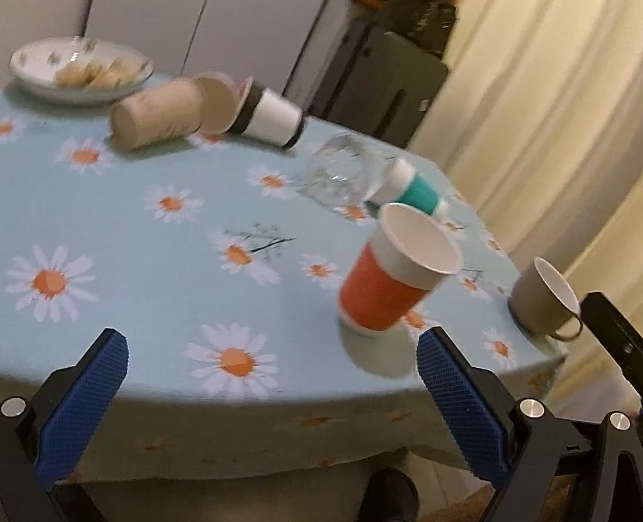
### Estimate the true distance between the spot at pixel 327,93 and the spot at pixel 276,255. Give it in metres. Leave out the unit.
1.262

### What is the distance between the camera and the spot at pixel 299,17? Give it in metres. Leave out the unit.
1.380

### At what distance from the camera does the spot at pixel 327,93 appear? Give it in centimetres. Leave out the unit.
137.5

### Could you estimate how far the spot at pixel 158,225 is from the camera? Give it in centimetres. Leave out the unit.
26.8

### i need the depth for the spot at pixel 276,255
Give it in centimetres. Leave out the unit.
31.2

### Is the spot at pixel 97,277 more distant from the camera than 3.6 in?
yes

